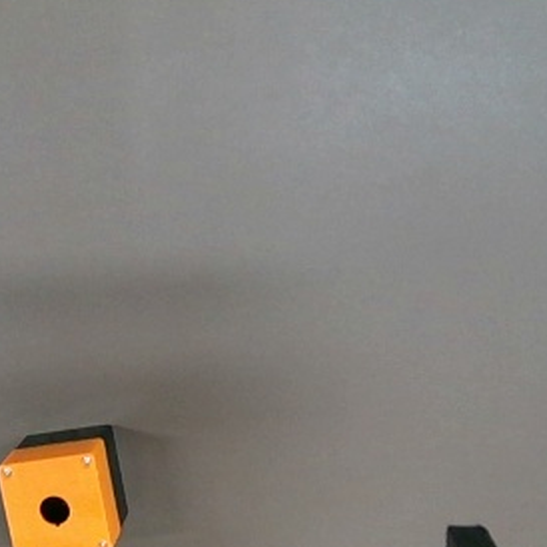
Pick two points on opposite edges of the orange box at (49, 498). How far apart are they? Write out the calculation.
Physical span ≈ 8.3 cm
Opposite edges: (4, 506), (120, 486)
Apparent span = sqrt((120 - 4)^2 + (506 - 486)^2) = 118 px
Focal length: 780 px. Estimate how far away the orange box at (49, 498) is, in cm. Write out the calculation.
Depth = focal length * physical span / apparent span = 780 * 8.3 / 118 = 54.9 cm
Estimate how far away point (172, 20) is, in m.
0.566
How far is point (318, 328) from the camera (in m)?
0.595
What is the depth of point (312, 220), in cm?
58.4
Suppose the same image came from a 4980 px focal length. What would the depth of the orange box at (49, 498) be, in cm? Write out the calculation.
Depth = focal length * physical span / apparent span = 4980 * 8.3 / 118 = 350.3 cm
